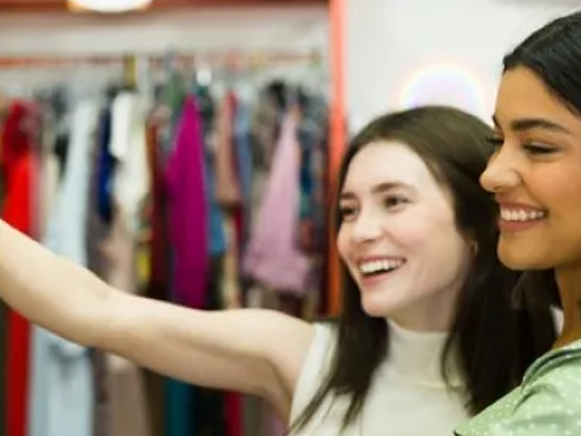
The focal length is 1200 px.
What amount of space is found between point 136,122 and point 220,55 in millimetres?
558

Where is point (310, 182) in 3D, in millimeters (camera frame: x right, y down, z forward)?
(50, -93, 3121)

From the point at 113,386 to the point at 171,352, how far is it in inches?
53.7

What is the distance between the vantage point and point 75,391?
9.82ft

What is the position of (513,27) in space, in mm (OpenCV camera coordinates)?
(699, -598, 3811)

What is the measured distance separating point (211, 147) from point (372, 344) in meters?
1.41

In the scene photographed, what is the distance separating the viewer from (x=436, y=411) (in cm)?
166

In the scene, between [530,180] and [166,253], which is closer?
[530,180]

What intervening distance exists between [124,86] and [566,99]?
226cm

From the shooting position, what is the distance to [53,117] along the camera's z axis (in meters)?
3.12

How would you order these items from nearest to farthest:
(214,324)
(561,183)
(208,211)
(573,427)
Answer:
(573,427), (561,183), (214,324), (208,211)

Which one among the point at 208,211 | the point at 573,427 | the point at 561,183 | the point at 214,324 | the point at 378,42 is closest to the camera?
the point at 573,427

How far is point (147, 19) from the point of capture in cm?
374

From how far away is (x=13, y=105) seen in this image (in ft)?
10.1

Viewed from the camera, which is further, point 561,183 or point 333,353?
point 333,353

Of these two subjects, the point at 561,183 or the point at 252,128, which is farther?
the point at 252,128

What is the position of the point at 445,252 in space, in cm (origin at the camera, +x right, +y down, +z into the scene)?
(22, 5, 172)

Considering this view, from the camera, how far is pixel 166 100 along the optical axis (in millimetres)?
3144

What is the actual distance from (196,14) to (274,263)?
1054 mm

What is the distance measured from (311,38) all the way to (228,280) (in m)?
1.01

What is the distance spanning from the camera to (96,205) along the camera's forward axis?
3022 mm

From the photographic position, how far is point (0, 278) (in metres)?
1.52

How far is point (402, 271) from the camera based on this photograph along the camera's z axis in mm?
1703
